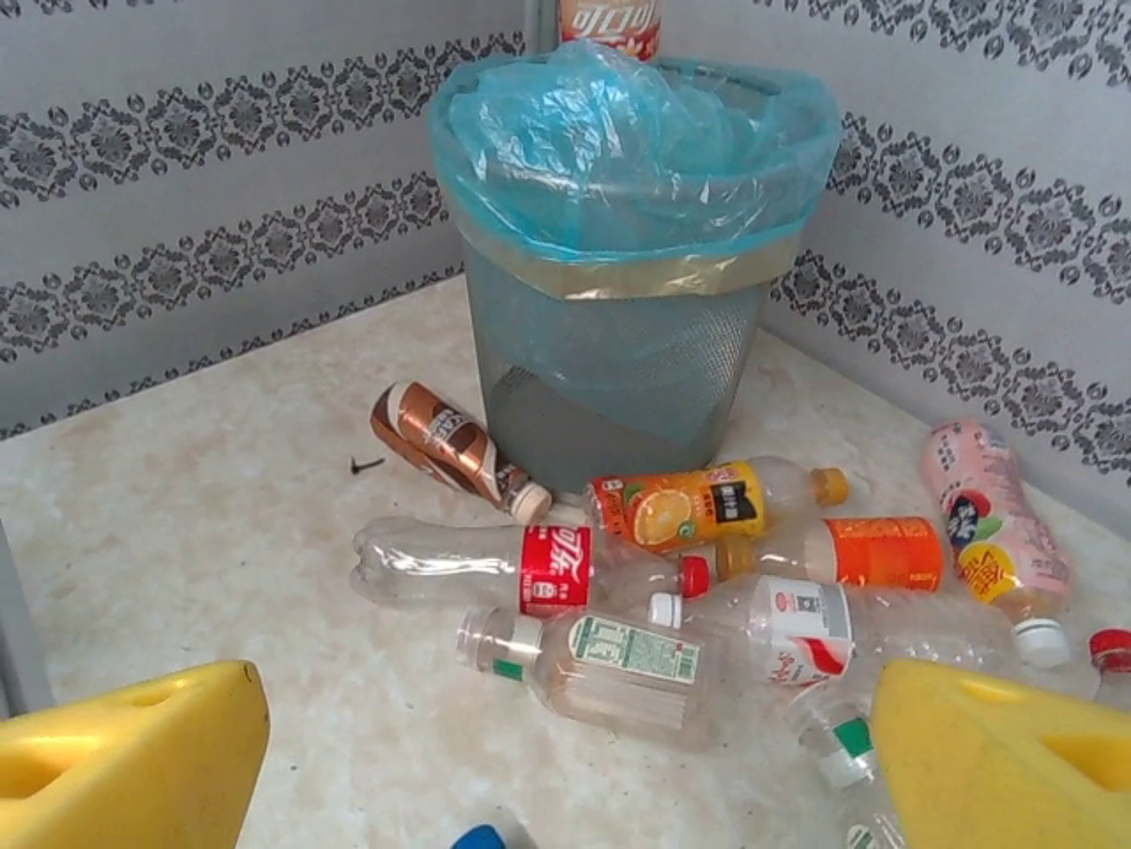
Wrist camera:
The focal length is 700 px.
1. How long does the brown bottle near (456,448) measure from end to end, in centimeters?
16.6cm
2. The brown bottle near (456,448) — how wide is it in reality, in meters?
0.055m
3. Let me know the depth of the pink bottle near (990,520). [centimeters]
49.6cm
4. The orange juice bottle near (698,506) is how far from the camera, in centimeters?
50.6cm
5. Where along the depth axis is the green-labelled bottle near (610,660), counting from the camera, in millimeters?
407mm
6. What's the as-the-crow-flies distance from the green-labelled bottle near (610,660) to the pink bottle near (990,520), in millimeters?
301mm
